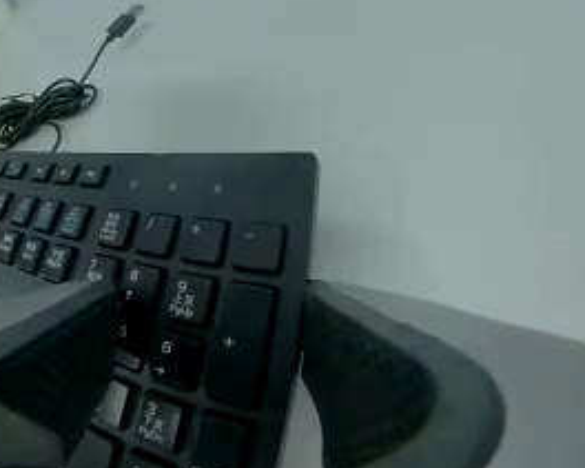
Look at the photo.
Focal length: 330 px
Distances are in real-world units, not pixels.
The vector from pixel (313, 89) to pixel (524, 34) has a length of 0.11 m.
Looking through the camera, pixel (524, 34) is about 0.13 m away.
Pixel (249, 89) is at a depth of 0.15 m.
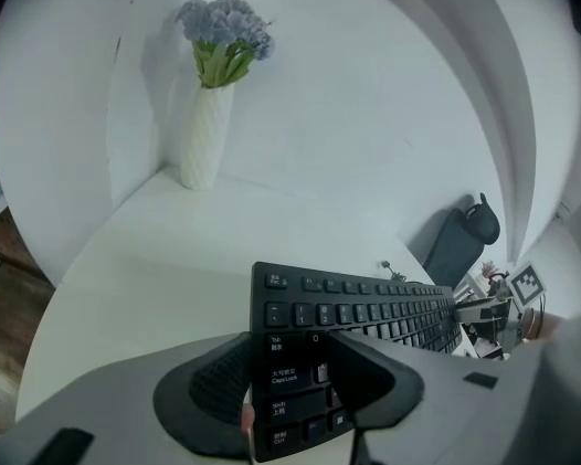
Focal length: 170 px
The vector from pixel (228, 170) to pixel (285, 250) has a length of 0.26 m.
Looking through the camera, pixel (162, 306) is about 0.12 m away.
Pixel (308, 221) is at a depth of 0.37 m.
